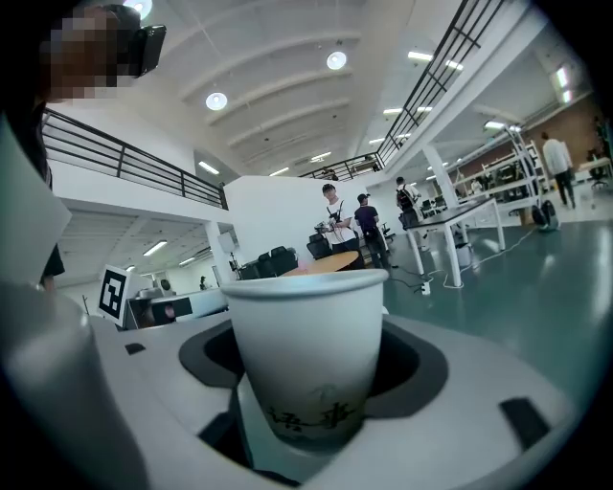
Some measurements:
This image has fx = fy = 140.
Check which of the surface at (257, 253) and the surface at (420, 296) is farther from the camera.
surface at (257, 253)
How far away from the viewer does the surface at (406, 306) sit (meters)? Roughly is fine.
1.3
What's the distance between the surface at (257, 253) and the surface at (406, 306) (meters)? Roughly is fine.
3.5
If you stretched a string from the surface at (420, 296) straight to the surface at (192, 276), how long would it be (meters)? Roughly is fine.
9.7
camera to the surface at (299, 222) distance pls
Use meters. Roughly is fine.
3.7
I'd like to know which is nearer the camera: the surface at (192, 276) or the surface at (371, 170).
surface at (371, 170)
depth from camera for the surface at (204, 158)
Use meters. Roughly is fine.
4.3
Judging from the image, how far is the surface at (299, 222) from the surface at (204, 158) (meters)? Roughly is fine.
4.6
